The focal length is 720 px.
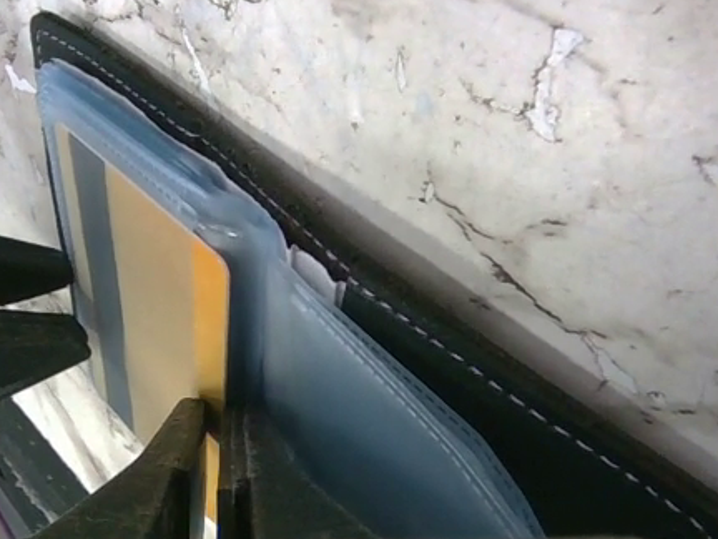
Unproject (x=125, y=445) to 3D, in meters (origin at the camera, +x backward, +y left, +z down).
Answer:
(-0.227, 0.077, 0.058)

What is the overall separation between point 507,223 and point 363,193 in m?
0.024

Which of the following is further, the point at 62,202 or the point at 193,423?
the point at 62,202

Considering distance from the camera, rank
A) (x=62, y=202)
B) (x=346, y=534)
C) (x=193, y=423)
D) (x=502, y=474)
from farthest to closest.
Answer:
(x=62, y=202) → (x=193, y=423) → (x=502, y=474) → (x=346, y=534)

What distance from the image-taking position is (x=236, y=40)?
0.117 meters

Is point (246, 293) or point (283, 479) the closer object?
point (283, 479)

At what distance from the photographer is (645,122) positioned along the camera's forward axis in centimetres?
7.8

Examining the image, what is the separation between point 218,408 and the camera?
13.5 centimetres

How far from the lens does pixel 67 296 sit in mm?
204

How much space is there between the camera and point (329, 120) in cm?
10.9

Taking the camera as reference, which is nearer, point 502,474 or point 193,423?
point 502,474

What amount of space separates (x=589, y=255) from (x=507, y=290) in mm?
13

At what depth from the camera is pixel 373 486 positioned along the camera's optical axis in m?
0.115

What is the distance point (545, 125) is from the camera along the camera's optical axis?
8.5 centimetres

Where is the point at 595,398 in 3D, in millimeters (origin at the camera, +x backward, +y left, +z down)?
(-93, -29, 16)

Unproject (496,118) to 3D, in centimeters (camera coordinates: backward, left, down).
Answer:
(-8.9, -1.6, -1.7)

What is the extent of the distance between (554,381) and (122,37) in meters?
0.104

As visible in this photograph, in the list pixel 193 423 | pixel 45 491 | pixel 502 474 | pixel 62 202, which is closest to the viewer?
pixel 502 474

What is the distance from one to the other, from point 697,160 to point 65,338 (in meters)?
0.130

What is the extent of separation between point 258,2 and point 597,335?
6.8 cm

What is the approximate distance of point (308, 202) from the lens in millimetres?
118

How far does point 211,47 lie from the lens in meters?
0.122
